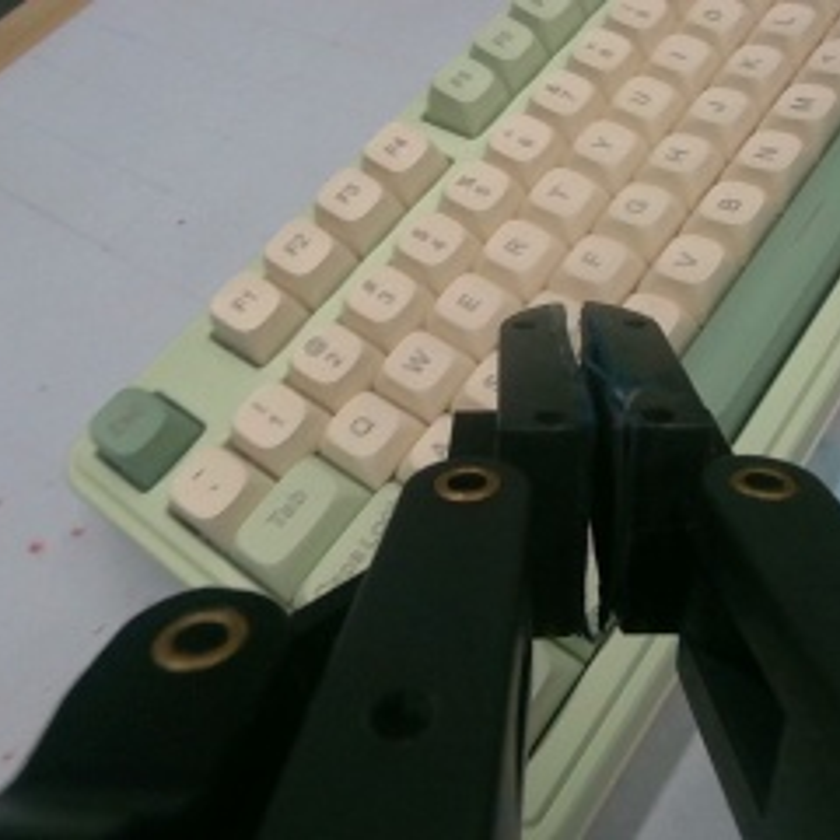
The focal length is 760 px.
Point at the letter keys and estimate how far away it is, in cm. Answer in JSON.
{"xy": [561, 194], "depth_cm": 18.6}
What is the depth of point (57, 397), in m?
0.23
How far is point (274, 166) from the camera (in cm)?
26.8
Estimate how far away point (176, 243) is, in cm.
25.8
